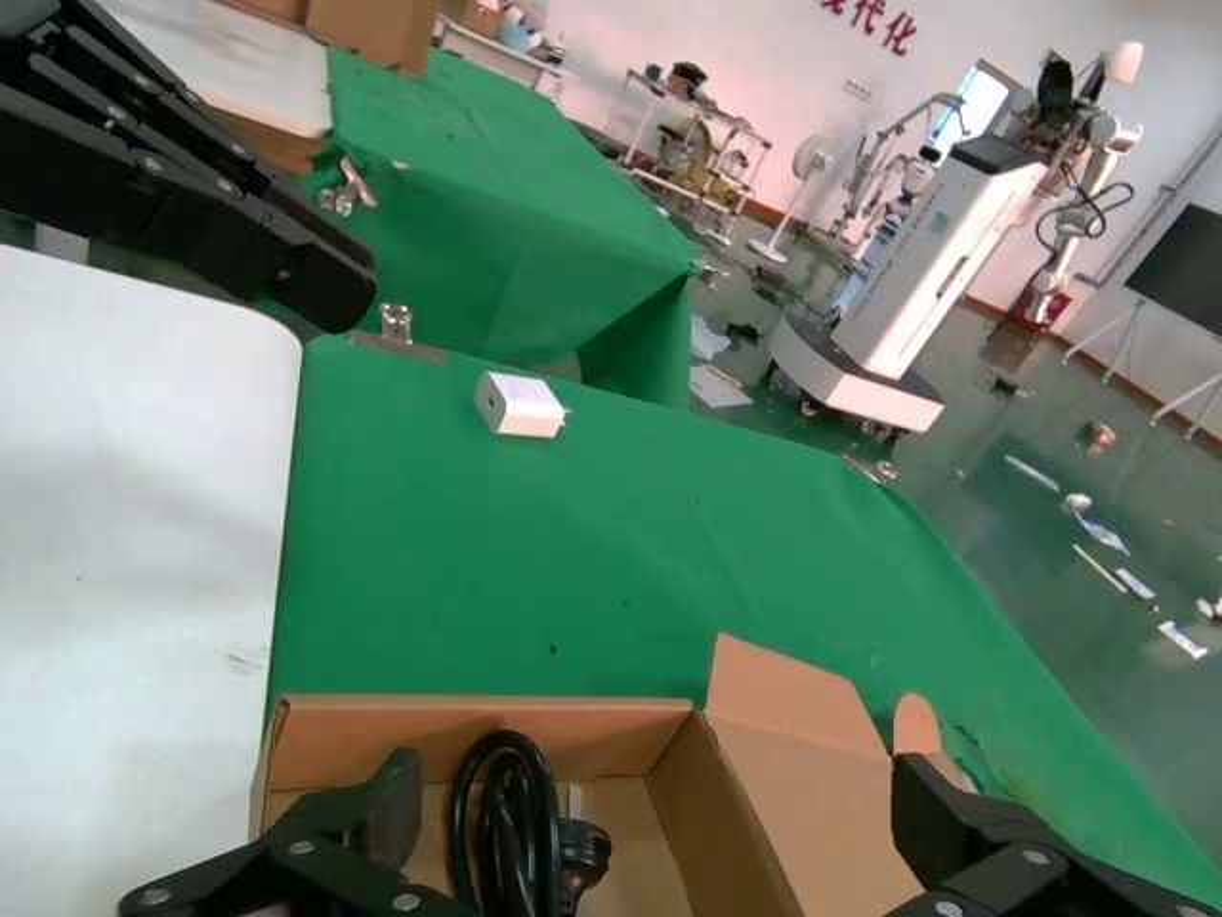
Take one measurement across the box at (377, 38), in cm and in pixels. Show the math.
Real span ~ 21.3 cm
Edge pixels: (319, 38), (430, 38)
Span in the image = 430 - 319 = 111 px
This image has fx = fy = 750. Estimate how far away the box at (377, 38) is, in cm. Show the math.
Distance = focal length * real span / span in the image = 750 * 21.3 / 111 = 143.9 cm
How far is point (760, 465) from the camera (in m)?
0.71
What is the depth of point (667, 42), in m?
5.35
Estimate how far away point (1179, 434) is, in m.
5.83
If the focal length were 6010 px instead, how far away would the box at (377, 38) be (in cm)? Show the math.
Distance = focal length * real span / span in the image = 6010 * 21.3 / 111 = 1153.3 cm
